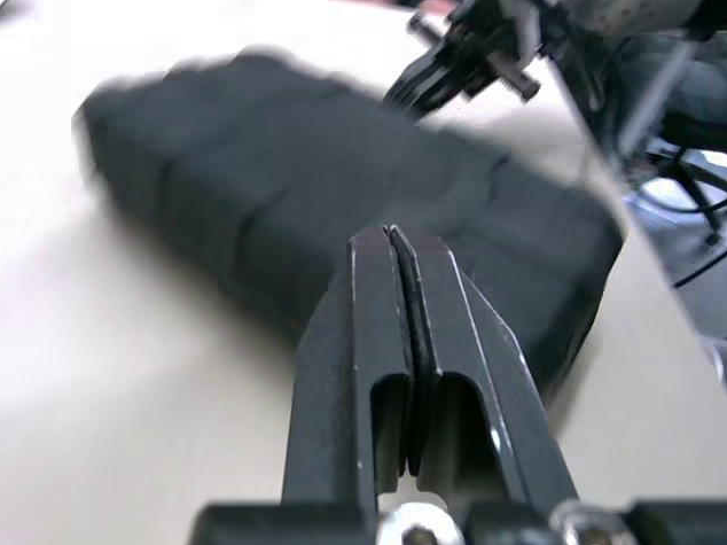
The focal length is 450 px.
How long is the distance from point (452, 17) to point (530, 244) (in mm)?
229

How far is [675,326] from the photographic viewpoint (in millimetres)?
252

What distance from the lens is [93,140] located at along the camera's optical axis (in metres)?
0.22

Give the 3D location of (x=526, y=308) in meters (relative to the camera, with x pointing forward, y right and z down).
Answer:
(0.153, 0.056, 0.012)

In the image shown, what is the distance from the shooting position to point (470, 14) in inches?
12.27

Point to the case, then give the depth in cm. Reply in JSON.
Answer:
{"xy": [286, 205], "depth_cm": 17.3}

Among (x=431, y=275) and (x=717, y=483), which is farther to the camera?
(x=717, y=483)

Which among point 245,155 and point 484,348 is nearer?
point 484,348

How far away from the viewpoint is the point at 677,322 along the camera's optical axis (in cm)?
25.4

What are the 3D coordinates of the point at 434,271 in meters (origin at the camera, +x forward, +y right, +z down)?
(0.071, 0.011, 0.000)

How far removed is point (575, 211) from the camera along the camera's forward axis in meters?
0.20

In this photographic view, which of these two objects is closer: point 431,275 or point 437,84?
point 431,275

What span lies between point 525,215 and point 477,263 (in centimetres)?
4.5

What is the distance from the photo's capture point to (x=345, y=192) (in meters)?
0.18

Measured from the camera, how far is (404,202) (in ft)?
0.60

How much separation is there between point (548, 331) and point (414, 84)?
242 millimetres

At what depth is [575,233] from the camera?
0.617ft

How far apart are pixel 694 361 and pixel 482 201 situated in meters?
0.15
